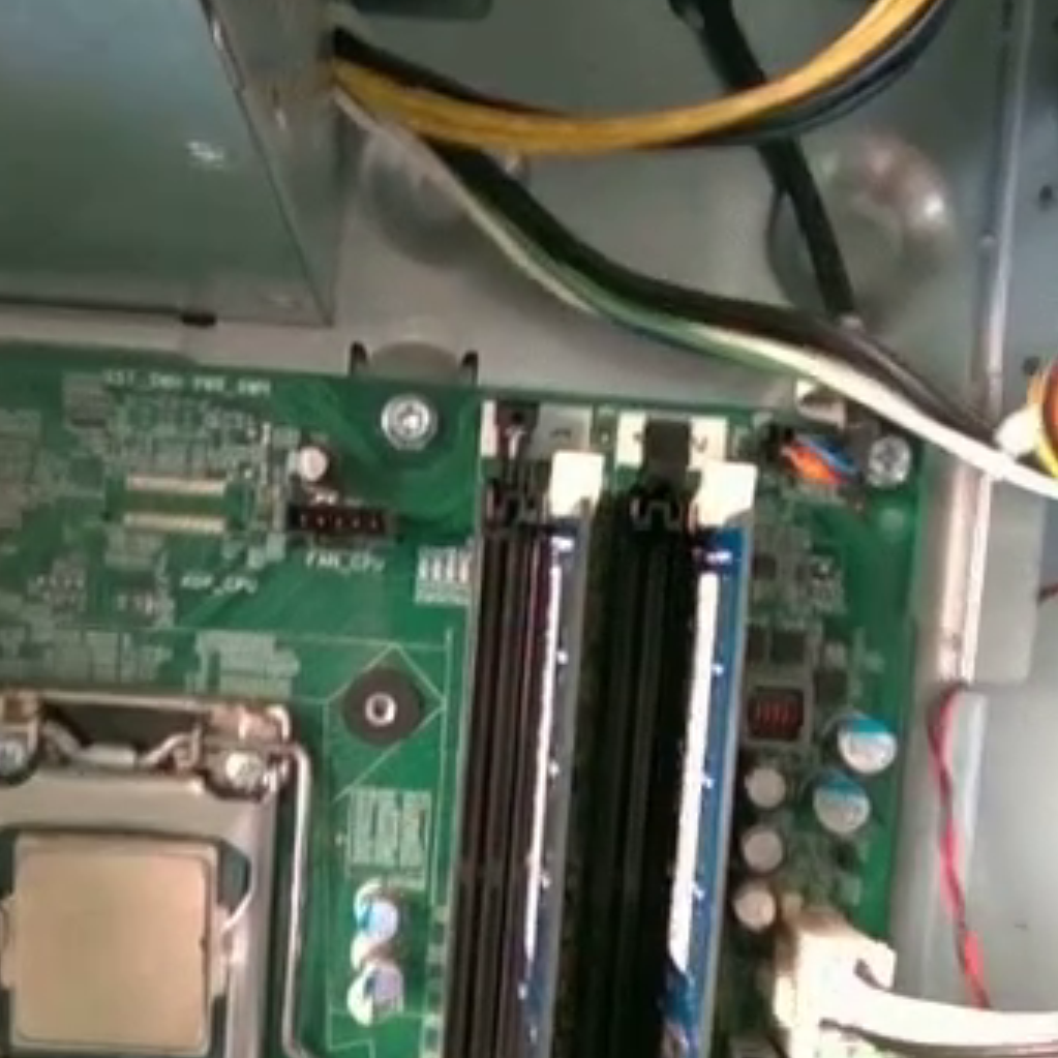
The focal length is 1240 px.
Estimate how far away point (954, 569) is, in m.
0.198
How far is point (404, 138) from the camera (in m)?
0.173
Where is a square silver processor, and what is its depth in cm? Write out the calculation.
Pixel: (107, 963)
Edge pixels: (103, 1055), (112, 835)
Apparent size = √((112 - 103)² + (1055 - 835)²) = 220 px
Real size ≈ 3.4 cm
Distance from the camera = focal length · real size / apparent size = 1240 · 3.4 / 220 = 19.2 cm
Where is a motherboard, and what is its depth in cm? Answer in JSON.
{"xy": [38, 848], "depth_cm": 18.4}
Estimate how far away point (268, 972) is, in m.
0.189
